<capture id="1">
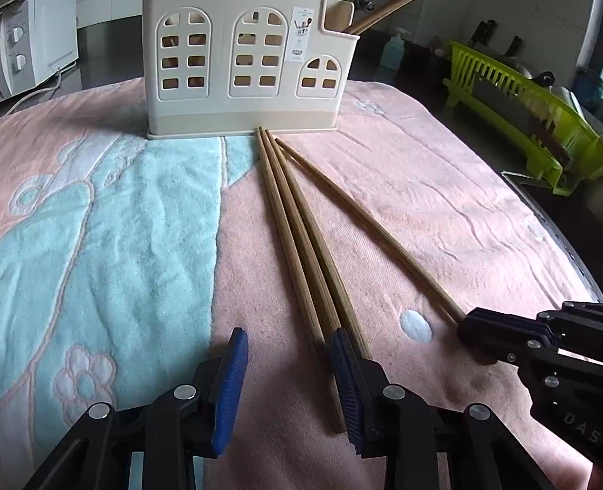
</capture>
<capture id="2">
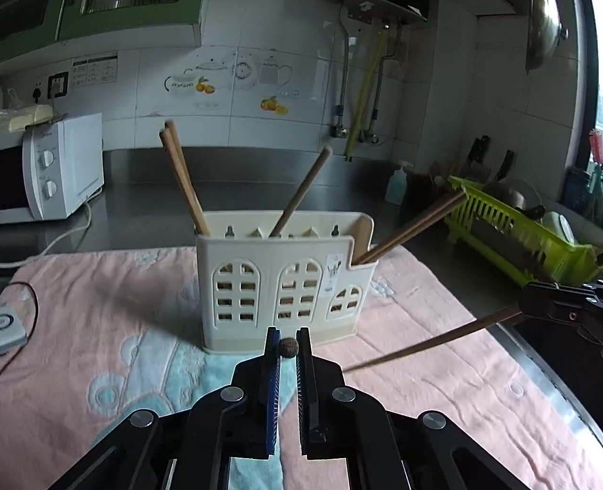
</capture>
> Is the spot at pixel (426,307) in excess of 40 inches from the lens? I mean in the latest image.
no
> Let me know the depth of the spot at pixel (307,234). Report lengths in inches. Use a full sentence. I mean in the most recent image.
The estimated depth of the spot at pixel (307,234) from the camera is 13.1 inches.
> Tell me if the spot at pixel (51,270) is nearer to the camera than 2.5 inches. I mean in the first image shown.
no
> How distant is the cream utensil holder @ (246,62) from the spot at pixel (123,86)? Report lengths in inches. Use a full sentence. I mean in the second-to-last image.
The direct distance between the spot at pixel (123,86) and the cream utensil holder @ (246,62) works out to 10.9 inches.
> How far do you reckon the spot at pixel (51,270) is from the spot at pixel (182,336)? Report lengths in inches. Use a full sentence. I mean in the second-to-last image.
The spot at pixel (182,336) lies at a distance from the spot at pixel (51,270) of about 3.8 inches.
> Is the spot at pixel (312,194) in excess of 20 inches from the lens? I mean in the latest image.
yes
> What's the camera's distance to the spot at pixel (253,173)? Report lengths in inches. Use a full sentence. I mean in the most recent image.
The spot at pixel (253,173) sits 39.7 inches from the camera.
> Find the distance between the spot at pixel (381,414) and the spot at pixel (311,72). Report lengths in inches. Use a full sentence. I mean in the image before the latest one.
Measured point to point, the spot at pixel (381,414) and the spot at pixel (311,72) are 10.4 inches apart.
